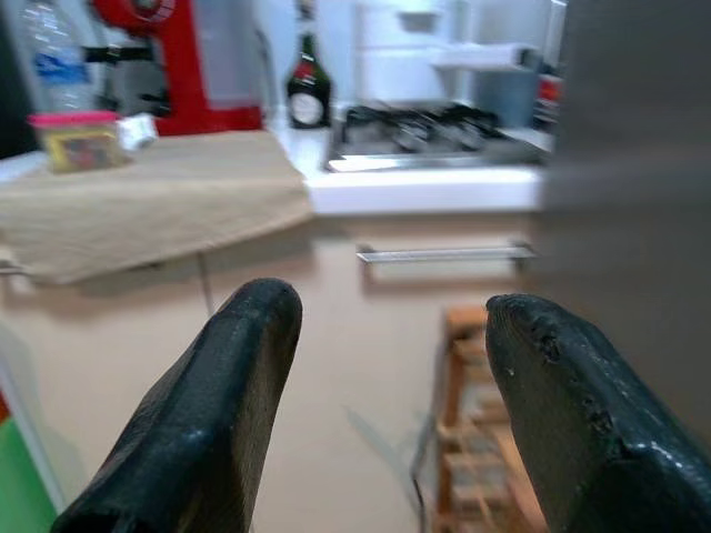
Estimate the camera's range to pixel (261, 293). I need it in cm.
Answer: 8.7 cm.
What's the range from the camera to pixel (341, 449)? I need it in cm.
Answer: 67.2 cm.
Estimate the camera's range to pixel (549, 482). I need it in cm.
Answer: 7.5 cm.
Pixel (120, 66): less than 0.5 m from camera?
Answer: No.
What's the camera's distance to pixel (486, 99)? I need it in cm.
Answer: 84.5 cm.
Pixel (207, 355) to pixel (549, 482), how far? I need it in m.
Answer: 0.060 m.
